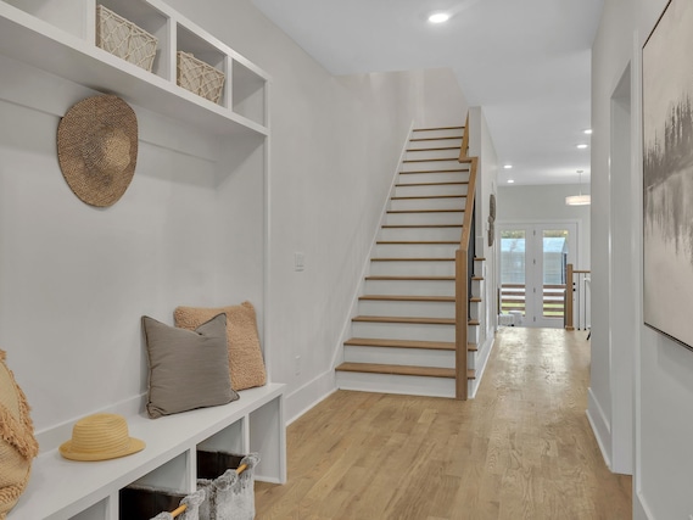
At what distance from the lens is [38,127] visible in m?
1.91

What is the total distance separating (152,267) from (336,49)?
226cm

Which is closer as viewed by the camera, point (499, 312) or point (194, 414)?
point (194, 414)

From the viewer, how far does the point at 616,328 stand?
9.80 ft

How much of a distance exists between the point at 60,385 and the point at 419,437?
2167mm

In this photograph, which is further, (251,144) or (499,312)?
(499,312)

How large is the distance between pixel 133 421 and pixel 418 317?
3.37 meters

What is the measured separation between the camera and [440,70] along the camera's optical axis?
8.95 meters

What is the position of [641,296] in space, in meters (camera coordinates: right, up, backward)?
(1.07, -0.13, -2.16)

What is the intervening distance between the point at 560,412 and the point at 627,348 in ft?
4.34

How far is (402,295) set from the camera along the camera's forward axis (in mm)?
5523

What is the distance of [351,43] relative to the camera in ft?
12.8

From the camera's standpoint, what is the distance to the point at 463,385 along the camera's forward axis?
441cm

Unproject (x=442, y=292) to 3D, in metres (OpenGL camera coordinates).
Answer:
(0.88, -0.30, -5.43)

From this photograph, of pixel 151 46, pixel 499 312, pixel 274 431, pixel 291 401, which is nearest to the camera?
pixel 151 46

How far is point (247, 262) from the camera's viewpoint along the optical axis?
2.84m

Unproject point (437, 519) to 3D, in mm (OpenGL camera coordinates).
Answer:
(375, -1065, -2430)

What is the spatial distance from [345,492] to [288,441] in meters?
0.77

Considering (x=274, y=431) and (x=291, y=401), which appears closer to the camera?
(x=274, y=431)

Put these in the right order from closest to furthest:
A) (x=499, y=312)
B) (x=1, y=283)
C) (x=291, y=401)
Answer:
(x=1, y=283) < (x=291, y=401) < (x=499, y=312)

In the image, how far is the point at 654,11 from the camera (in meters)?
1.94

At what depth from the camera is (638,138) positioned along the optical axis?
2.17 m

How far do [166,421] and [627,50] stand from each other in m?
2.41
